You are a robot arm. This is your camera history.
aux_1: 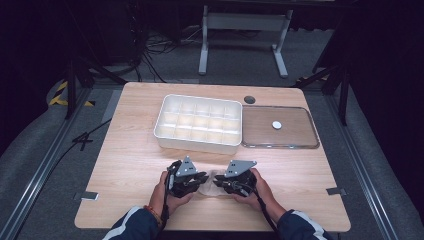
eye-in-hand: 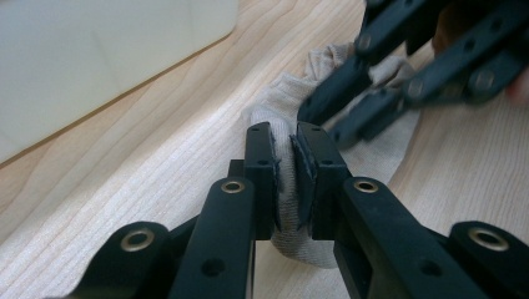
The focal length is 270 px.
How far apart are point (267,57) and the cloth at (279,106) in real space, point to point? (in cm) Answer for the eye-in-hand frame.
5.0
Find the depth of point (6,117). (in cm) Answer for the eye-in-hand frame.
12.2
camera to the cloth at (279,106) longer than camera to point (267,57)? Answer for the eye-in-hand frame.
Nope.
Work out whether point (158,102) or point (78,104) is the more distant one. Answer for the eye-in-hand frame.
point (158,102)
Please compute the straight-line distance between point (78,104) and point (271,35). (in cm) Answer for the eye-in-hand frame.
14.4
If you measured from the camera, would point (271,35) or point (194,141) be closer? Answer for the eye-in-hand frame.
point (194,141)
